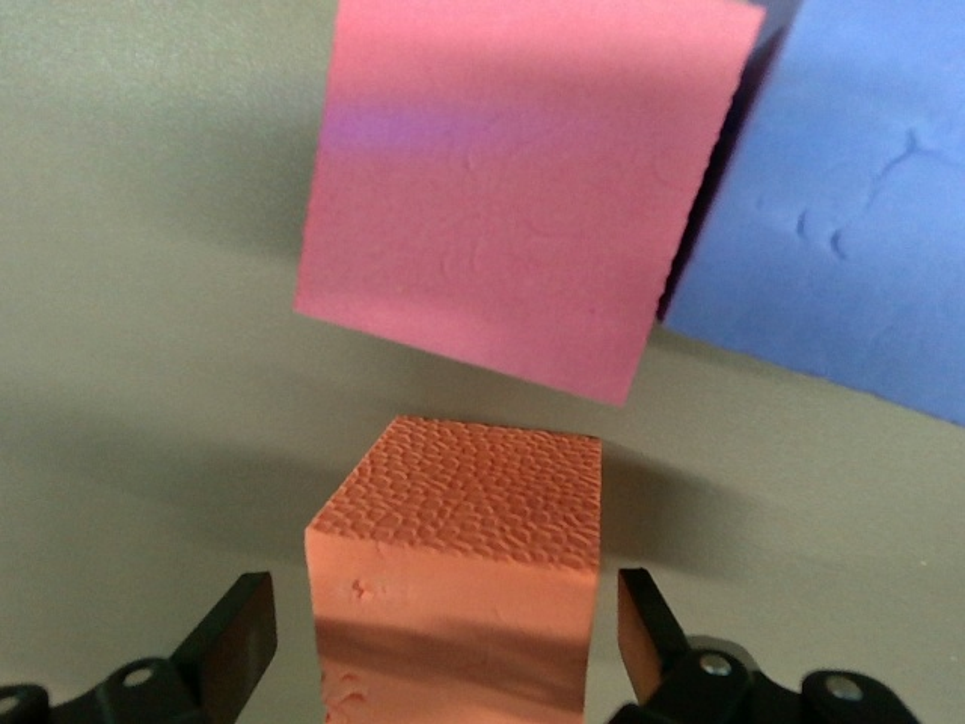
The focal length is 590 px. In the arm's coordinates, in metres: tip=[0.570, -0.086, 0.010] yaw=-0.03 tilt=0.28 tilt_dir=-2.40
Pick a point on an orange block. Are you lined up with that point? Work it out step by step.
Orange block: at (454, 549)
Spot straight below the gripper: (447, 576)
Offset right in the image: about 0.013 m
Offset up in the image: about 0.038 m
Image right, in the arm's axes = (cos(yaw), sin(yaw)) = (cos(-0.03), sin(-0.03)) = (1.000, -0.030)
Image up, in the arm's axes = (-sin(yaw), cos(yaw)) = (0.030, 1.000)
Move = offset right * image right + offset up * image up = 0.013 * (1.000, -0.030) + 0.038 * (0.030, 1.000) = (0.014, 0.038) m
Target = tip + move = (0.570, -0.086) + (0.014, 0.038) = (0.584, -0.048) m
Distance to move = sqrt(0.014^2 + 0.038^2) = 0.040 m
Lined up (within 0.02 m)? 0.040 >= 0.02, so no
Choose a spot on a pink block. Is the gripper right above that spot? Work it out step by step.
Pink block: at (514, 150)
Spot straight below the gripper: (447, 576)
Offset right in the image: about 0.025 m
Offset up in the image: about 0.111 m
Image right, in the arm's axes = (cos(yaw), sin(yaw)) = (cos(-0.03), sin(-0.03)) = (1.000, -0.030)
Image up, in the arm's axes = (-sin(yaw), cos(yaw)) = (0.030, 1.000)
Move = offset right * image right + offset up * image up = 0.025 * (1.000, -0.030) + 0.111 * (0.030, 1.000) = (0.028, 0.110) m
Target = tip + move = (0.570, -0.086) + (0.028, 0.110) = (0.598, 0.024) m
Distance to move = sqrt(0.028^2 + 0.110^2) = 0.114 m
Lined up (within 0.02 m)? 0.114 >= 0.02, so no
